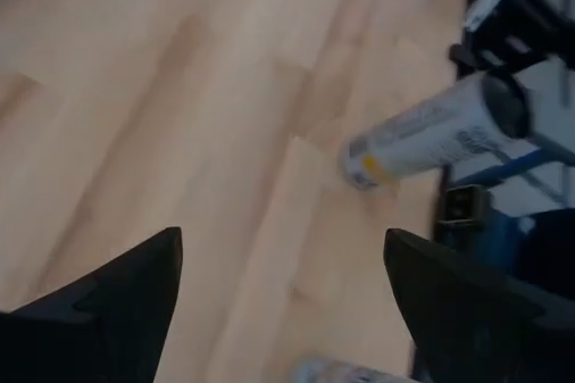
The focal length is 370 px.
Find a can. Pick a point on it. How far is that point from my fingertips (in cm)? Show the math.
Where the fingertips would meet: at (292, 247), depth: about 11.0 cm
Can: at (464, 123), depth: about 26.1 cm
Ahead = object depth - fingertip depth = 26.1 - 11.0 = 15.1 cm
Right of the fingertips: about 13.7 cm
Down from the fingertips: about -6.2 cm
Distance = sqrt(ahead^2 + right^2 + down^2) = sqrt(15.1^2 + 13.7^2 + (-6.2)^2) = 21.3 cm
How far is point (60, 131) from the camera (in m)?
0.28
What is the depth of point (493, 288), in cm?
7.0
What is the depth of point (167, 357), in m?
0.27
